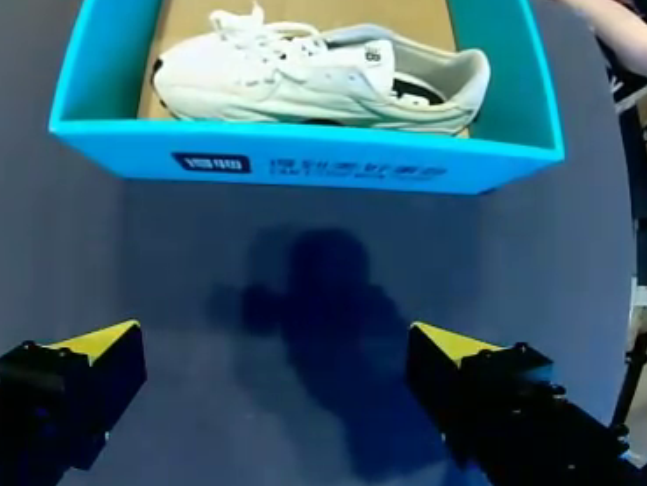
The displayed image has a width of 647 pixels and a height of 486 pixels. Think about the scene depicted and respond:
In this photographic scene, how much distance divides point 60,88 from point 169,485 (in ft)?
1.278

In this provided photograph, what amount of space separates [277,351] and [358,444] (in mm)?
135

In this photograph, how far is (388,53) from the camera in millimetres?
252

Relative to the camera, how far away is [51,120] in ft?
0.601

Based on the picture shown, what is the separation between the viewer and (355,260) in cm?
35.1

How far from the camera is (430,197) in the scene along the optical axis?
0.365 meters

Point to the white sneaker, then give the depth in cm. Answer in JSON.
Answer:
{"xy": [305, 78], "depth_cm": 24.4}

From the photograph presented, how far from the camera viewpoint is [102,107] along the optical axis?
246 millimetres

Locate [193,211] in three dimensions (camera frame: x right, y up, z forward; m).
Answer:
(-0.121, 0.028, 0.331)

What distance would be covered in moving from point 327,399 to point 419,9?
0.447 metres

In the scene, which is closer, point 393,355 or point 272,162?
point 272,162

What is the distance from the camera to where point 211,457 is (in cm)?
32.0

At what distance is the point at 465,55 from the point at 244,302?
28.8 centimetres

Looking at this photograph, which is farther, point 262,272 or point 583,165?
point 583,165

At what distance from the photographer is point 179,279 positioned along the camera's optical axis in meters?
0.326

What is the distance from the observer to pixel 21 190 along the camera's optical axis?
302 mm

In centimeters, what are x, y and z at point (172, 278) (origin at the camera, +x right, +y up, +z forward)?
(-14.0, -3.6, 32.5)
